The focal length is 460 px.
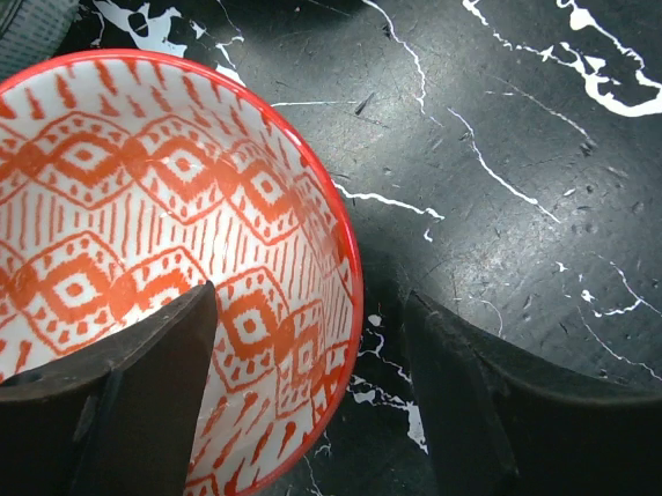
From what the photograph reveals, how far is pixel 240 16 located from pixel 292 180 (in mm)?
75

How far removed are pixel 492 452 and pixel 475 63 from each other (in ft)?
0.415

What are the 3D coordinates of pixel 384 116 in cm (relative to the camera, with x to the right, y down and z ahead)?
(1.9, -4.6, 15.7)

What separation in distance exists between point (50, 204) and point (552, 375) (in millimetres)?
139

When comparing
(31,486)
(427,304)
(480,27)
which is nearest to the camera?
(31,486)

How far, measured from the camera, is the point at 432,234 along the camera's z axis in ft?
0.523

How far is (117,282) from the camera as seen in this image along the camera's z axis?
0.148 metres

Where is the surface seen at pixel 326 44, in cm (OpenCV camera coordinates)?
(-0.1, -7.1, 15.7)

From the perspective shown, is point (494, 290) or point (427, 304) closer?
point (427, 304)

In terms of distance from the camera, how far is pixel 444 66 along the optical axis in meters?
0.155

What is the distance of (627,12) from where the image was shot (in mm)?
151

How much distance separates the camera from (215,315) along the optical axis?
0.486 feet

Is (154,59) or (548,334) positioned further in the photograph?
(548,334)

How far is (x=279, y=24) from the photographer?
157mm

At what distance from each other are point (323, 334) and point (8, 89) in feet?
0.318

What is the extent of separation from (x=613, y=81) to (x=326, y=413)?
0.142m

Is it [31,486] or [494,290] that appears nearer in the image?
[31,486]

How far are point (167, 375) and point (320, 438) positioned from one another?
0.273 feet

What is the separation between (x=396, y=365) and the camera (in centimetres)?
16.3

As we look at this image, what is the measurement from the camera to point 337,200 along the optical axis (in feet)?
0.338

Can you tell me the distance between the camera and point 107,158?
0.134 metres

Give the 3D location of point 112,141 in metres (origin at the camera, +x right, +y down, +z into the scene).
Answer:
(-0.064, -0.031, 0.131)

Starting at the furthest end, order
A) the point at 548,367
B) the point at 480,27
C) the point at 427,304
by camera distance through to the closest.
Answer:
the point at 480,27
the point at 427,304
the point at 548,367
